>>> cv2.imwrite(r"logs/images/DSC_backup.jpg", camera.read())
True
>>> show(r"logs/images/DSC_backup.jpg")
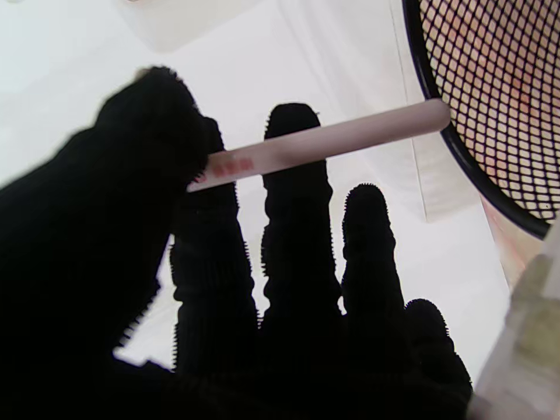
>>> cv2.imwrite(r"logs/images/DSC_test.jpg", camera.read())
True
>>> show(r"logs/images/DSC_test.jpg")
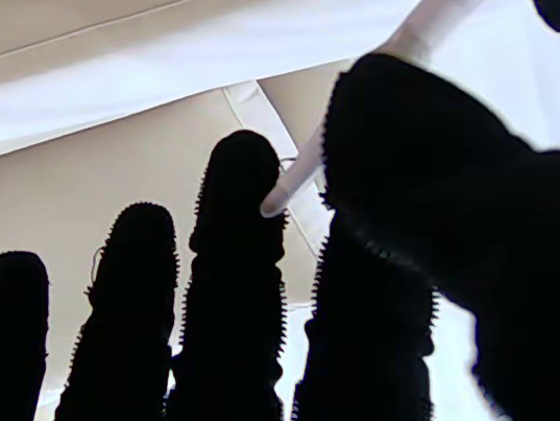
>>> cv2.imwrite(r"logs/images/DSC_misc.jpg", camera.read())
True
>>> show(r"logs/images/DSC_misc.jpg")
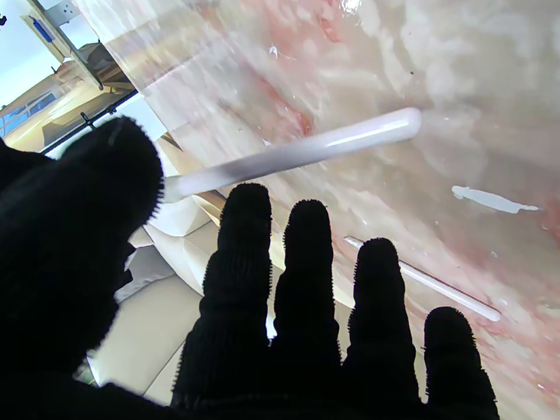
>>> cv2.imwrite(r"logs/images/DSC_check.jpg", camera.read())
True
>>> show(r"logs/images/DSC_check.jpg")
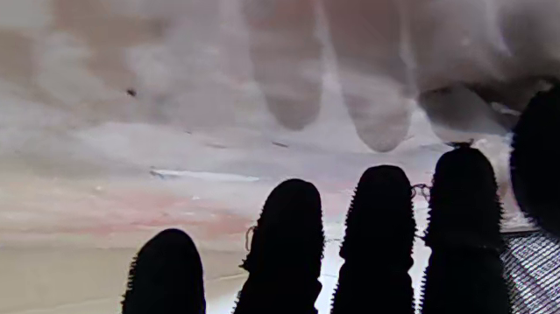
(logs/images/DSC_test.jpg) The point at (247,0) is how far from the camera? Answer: Roughly 50.9 cm from the viewpoint.
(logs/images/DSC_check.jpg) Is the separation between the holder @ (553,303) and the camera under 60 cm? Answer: Yep
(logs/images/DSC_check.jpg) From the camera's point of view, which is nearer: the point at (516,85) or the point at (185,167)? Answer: the point at (516,85)
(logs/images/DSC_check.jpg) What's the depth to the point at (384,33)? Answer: It's 7.0 cm away.
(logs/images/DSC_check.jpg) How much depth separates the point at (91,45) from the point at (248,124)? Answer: Something like 3.5 cm.
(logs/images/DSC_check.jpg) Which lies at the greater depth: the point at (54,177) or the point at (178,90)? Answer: The point at (54,177).
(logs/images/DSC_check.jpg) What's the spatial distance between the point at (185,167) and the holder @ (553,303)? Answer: It's about 28.8 cm.
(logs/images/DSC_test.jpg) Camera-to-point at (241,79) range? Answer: The point at (241,79) sits about 50.8 cm away.
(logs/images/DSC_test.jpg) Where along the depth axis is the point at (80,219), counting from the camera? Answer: 47.2 cm or so.
